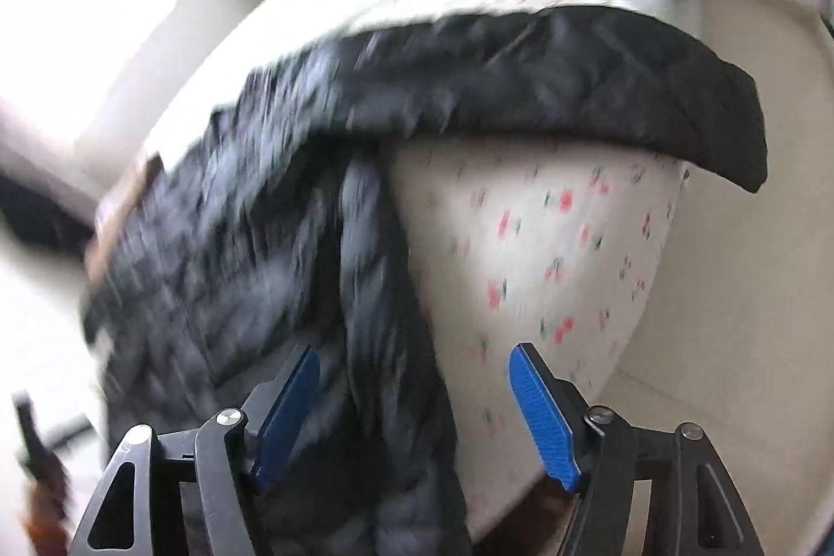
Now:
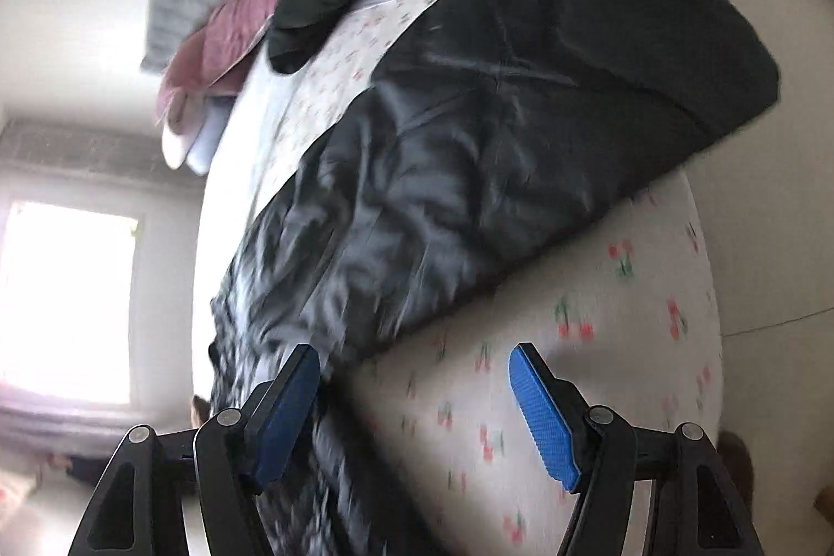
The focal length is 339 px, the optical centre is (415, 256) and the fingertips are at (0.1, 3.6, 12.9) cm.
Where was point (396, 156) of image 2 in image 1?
[541, 50]
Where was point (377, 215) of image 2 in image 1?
[506, 73]
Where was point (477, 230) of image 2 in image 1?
[577, 109]
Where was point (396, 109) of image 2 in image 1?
[558, 32]
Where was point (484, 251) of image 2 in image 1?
[574, 119]
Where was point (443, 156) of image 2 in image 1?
[574, 70]
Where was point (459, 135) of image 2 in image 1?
[591, 69]
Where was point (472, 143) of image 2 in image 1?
[596, 77]
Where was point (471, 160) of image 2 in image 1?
[589, 83]
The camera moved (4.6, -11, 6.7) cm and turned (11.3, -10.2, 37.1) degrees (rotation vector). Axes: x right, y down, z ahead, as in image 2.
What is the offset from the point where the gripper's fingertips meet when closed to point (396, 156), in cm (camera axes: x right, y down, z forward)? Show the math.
Same point in image 1: (541, 50)
Lens distortion: too large to triangulate
Estimated depth ≈ 18.4 cm
Right of the camera ≈ -1.1 cm
Down from the camera ≈ -5.6 cm
Offset = (right, down, depth) - fingertips = (-1.1, -5.6, 18.4) - (0.1, 3.6, 12.9) = (-1.2, -9.2, 5.5) cm
Between the fingers? no
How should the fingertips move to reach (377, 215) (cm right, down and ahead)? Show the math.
Same point in image 1: (506, 73)
Lens distortion: too large to triangulate
Estimated depth ≈ 18.4 cm
Right of the camera = (x - centre x) · depth / focal length = (377 - 415) · 18.4 / 339 = -2.1 cm
Down from the camera = (y - centre y) · depth / focal length = (215 - 256) · 18.4 / 339 = -2.2 cm
Offset = (right, down, depth) - fingertips = (-2.1, -2.2, 18.4) - (0.1, 3.6, 12.9) = (-2.2, -5.8, 5.5) cm
Between the fingers? no
